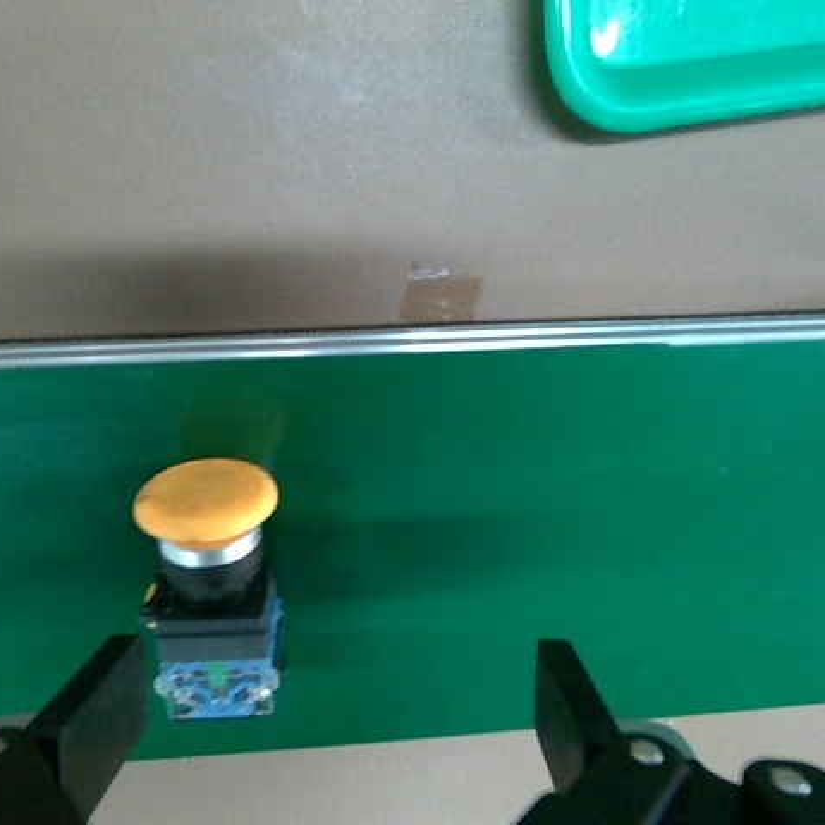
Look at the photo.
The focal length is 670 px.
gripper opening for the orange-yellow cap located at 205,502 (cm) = 4
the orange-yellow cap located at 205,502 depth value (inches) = 7
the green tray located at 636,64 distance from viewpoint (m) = 0.24
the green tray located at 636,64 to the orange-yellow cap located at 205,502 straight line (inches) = 8
